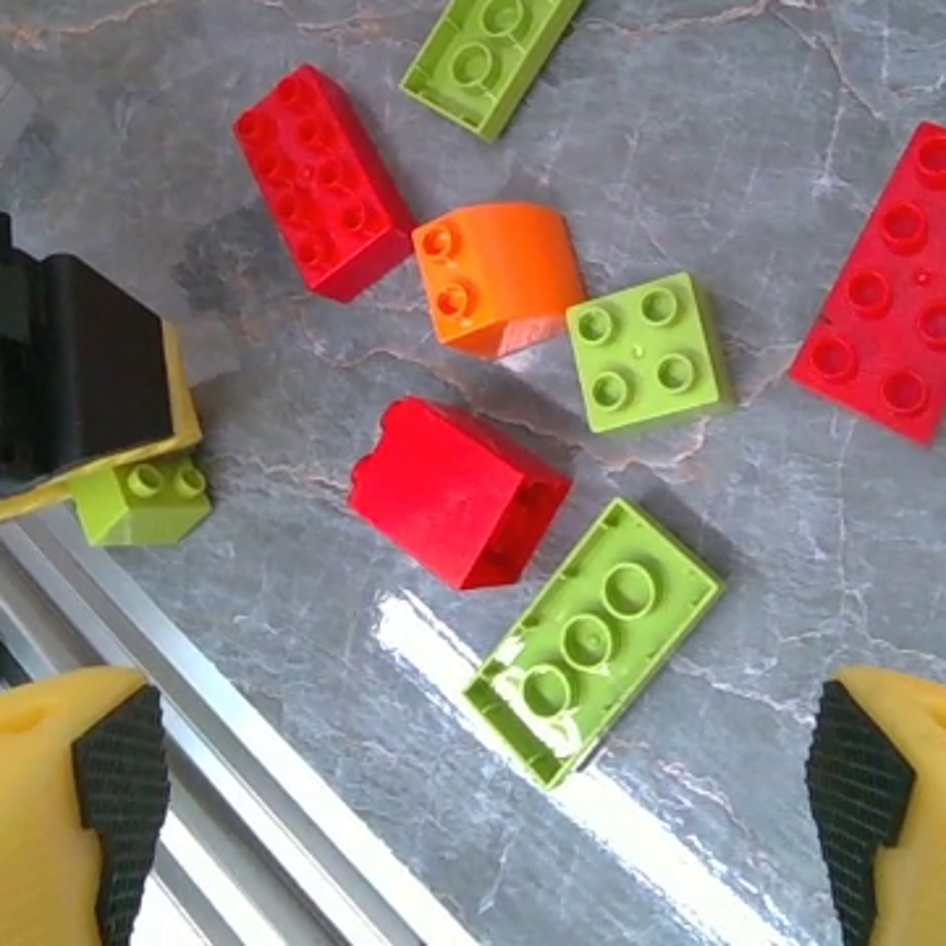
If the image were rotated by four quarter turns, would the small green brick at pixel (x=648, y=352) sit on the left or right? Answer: right
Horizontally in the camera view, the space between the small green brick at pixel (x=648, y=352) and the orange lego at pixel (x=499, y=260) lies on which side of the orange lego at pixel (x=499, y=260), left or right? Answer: right
